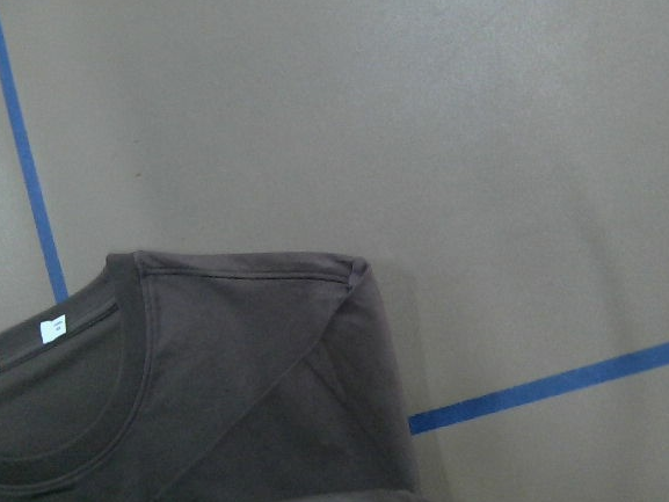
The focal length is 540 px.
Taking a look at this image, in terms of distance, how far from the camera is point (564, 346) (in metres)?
0.267

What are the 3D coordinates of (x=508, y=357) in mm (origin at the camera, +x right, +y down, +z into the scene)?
(89, 55, 273)

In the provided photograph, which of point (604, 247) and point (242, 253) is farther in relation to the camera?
point (242, 253)

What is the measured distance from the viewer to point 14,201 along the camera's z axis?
35.5cm

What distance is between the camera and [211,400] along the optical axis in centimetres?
31.0

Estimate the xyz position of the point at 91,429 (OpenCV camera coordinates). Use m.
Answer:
(-0.148, 0.108, 0.328)

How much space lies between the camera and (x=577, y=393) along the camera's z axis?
263 mm

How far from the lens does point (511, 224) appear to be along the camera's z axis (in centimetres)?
27.7

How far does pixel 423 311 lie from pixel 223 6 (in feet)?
0.711

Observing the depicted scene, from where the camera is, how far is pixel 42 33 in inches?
14.11

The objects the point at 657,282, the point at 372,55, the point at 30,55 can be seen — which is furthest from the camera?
the point at 30,55

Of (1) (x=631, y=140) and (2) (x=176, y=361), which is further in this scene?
(2) (x=176, y=361)

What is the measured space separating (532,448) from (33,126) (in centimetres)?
35.9

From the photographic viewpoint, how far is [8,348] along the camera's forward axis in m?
0.348

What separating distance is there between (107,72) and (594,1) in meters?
0.287

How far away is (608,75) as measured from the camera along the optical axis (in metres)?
0.270

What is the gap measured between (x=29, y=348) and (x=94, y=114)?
154 millimetres

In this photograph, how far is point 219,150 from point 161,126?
42 mm

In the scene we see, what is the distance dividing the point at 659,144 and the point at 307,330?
204 millimetres

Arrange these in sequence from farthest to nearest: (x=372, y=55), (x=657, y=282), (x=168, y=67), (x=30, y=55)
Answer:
(x=30, y=55), (x=168, y=67), (x=372, y=55), (x=657, y=282)

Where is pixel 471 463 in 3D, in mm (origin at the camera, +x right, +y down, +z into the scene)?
(70, 109, 274)

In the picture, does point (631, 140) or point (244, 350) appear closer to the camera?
point (631, 140)

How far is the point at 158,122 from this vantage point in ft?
1.092
